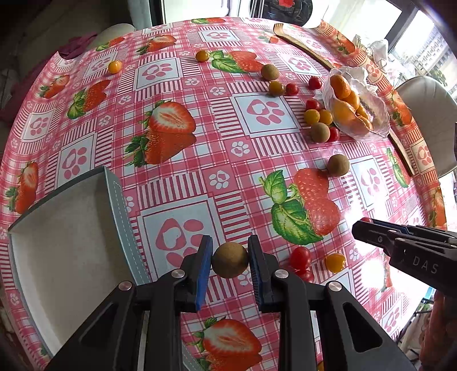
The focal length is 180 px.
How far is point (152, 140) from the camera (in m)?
0.17
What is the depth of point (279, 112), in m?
0.20
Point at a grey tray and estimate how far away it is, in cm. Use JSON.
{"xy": [116, 200], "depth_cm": 12.6}
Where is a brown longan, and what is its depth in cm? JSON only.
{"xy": [230, 260], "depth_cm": 10.8}
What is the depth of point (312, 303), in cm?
6.1
